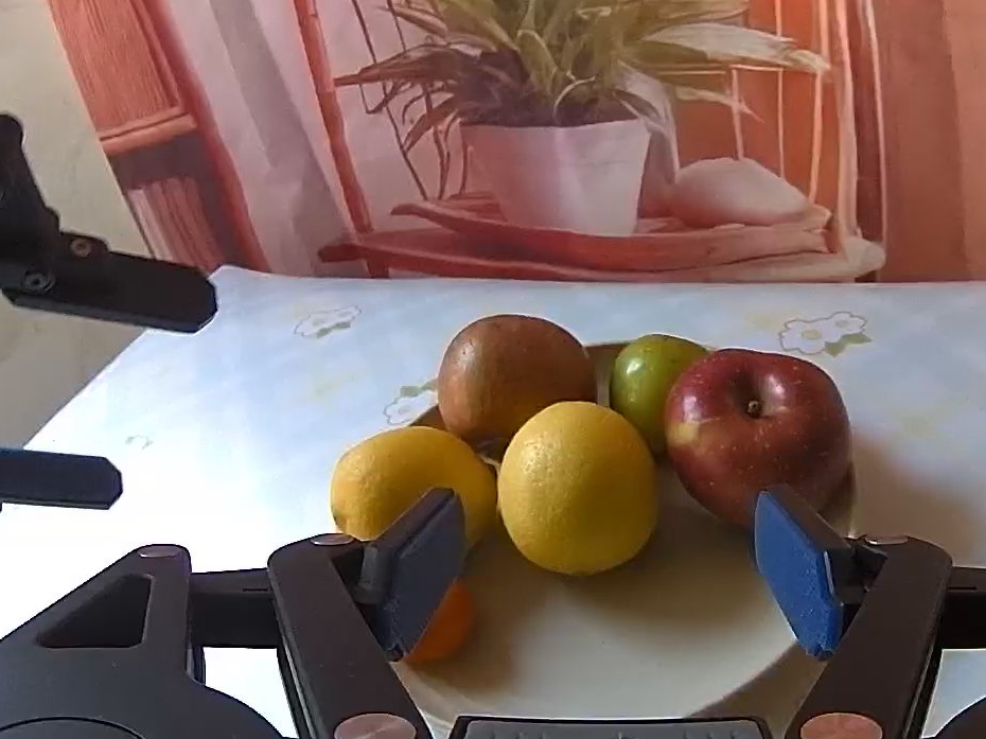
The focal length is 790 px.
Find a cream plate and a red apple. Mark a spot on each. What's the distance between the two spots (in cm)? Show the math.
Cream plate: pixel (661, 634), depth ≈ 25.9 cm
Red apple: pixel (750, 419), depth ≈ 26.3 cm
Gap in the image plane ≈ 8.1 cm
Depth gap = 26.3 − 25.9 = 0.4 cm
Straight-line distance = √(gap in the image plane² + depth gap²) = √(8.1² + 0.4²) = 8.1 cm
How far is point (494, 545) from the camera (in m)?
0.307
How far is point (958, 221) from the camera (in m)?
0.491
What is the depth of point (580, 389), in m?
0.323
